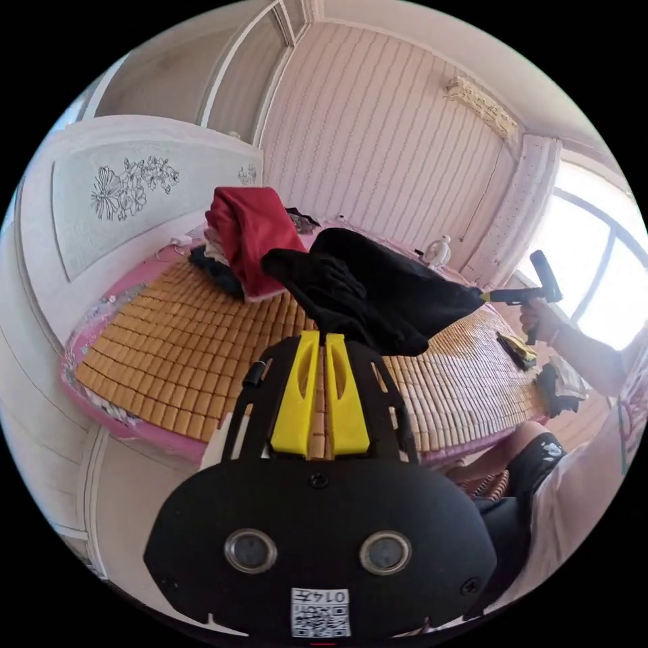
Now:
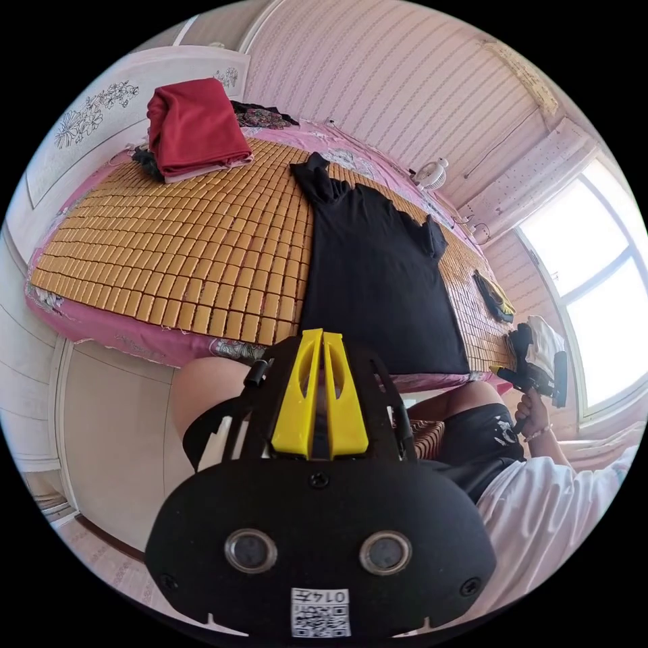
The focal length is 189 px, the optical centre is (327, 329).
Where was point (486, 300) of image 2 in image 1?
[512, 357]
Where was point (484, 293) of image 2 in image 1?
[509, 351]
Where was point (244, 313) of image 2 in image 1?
hidden
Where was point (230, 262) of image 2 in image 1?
hidden
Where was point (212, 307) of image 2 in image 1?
hidden
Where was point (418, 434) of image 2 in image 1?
[493, 486]
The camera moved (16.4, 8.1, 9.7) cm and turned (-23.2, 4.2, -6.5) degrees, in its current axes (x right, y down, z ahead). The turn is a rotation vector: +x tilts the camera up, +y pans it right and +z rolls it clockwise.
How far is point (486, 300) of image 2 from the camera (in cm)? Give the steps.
Same point in image 1: (512, 357)
Lens distortion: too large to triangulate
Depth by eye ≈ 68.6 cm
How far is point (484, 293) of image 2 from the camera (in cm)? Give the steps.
Same point in image 1: (509, 351)
Lens distortion: too large to triangulate
Depth by eye ≈ 70.0 cm
